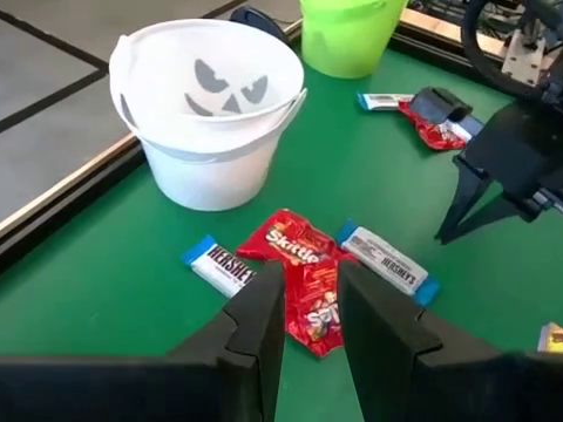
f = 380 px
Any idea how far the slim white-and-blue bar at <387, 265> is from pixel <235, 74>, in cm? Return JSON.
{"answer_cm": 23}
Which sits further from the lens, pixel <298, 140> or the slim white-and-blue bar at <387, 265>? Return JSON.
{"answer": "pixel <298, 140>"}
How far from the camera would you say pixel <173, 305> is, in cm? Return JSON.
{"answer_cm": 29}
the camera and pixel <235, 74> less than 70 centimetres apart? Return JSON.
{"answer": true}
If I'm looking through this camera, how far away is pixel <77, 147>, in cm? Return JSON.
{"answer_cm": 160}
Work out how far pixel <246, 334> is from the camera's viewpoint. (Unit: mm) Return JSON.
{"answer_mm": 64}
